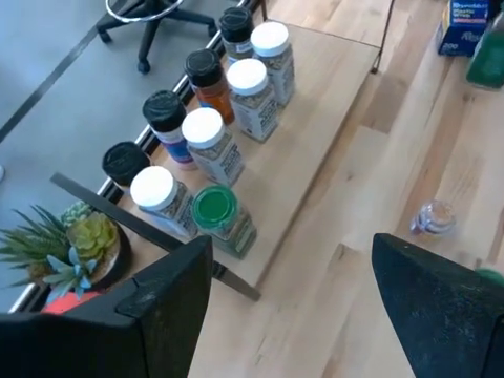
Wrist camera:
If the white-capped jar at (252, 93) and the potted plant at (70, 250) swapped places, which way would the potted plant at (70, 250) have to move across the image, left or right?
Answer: Right
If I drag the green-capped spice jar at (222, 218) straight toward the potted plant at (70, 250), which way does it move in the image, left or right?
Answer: Left
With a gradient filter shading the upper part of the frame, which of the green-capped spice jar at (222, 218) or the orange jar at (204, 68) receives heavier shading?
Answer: The orange jar
